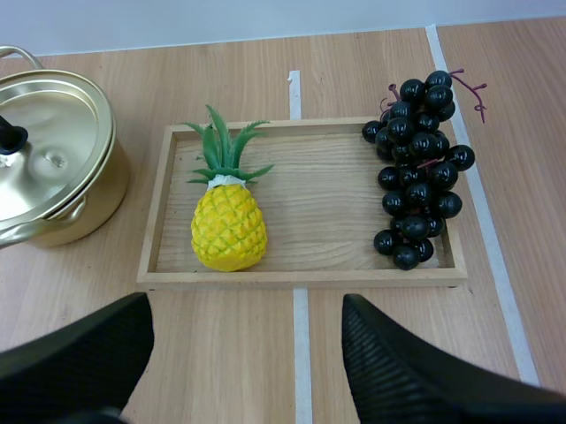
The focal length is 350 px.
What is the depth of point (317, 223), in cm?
30.6
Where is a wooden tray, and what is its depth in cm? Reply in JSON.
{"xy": [319, 198], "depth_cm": 31.6}
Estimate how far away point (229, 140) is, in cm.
28.5
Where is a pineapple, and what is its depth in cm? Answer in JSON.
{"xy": [228, 225], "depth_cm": 24.8}
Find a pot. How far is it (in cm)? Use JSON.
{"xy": [64, 165], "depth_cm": 27.6}
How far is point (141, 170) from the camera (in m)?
0.35
